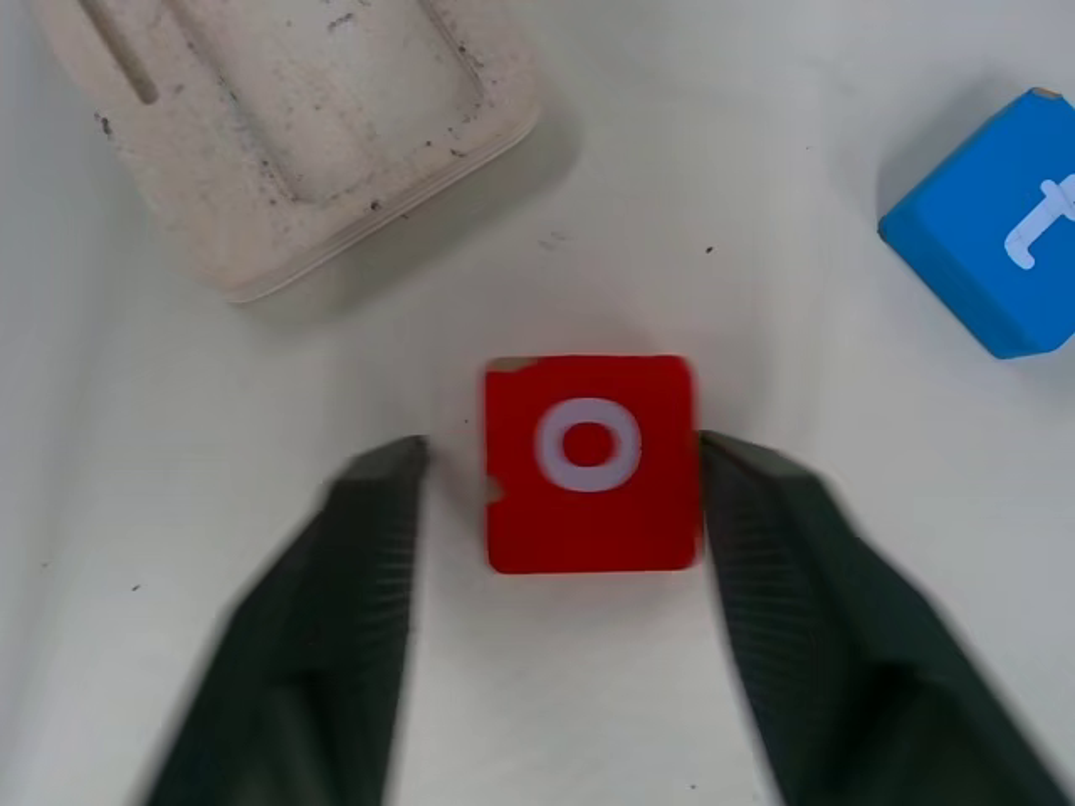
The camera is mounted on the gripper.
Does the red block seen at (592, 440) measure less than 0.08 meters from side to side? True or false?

true

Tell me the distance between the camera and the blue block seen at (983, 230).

0.110 meters or so.

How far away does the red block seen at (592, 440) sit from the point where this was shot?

Close to 0.101 meters.

